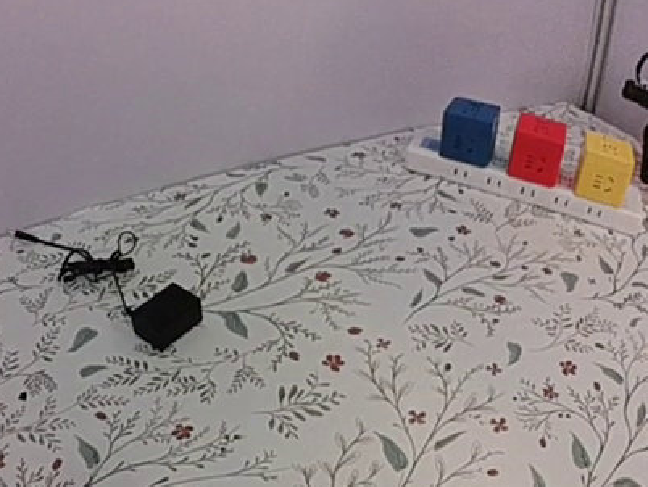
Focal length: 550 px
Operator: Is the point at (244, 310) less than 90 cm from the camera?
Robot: Yes.
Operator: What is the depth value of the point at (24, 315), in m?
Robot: 0.44 m.
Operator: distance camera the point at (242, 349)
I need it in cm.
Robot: 43 cm.
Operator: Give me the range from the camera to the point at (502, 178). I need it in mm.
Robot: 628 mm.
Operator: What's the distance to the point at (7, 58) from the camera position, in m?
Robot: 0.46 m.
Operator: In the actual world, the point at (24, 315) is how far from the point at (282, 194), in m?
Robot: 0.31 m.
